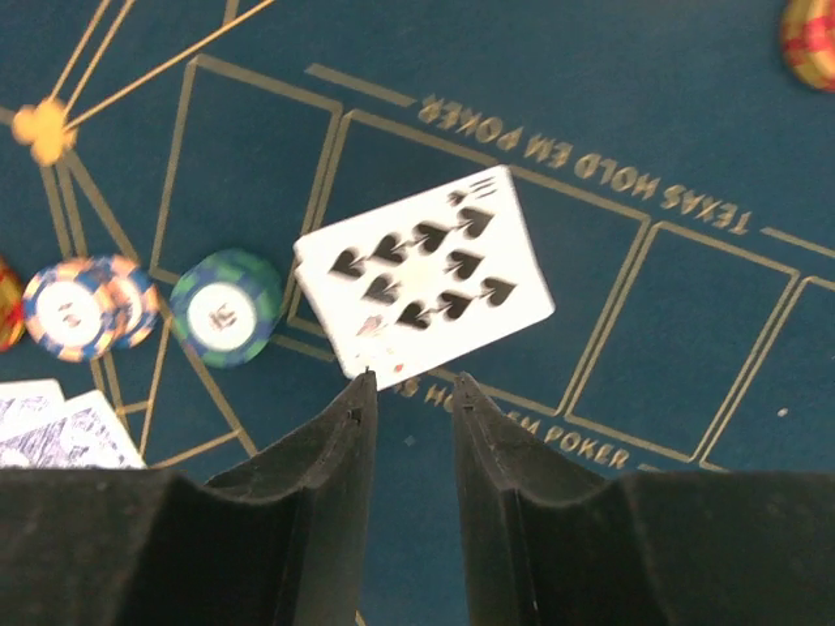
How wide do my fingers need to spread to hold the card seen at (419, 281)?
roughly 9.2 cm
